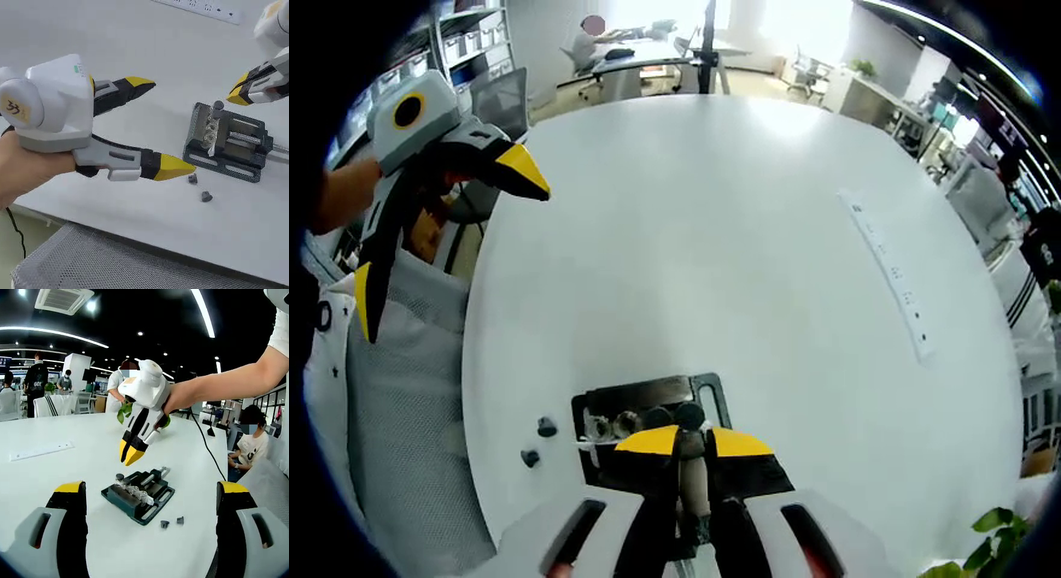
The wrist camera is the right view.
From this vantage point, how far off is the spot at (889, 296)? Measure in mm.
In camera coordinates, the spot at (889, 296) has a depth of 274 millimeters.
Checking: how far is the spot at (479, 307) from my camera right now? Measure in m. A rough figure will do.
Relative to the camera, the spot at (479, 307) sits at a depth of 0.24 meters.
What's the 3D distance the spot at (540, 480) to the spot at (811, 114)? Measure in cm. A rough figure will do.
The 3D distance between the spot at (540, 480) and the spot at (811, 114) comes to 94 centimeters.
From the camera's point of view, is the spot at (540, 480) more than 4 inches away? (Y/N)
Y
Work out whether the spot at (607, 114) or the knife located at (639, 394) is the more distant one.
Checking the spot at (607, 114) against the knife located at (639, 394), the farther from the camera turns out to be the spot at (607, 114).
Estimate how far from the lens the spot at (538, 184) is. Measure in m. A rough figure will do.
Seen from the camera, the spot at (538, 184) lies at a depth of 0.11 meters.
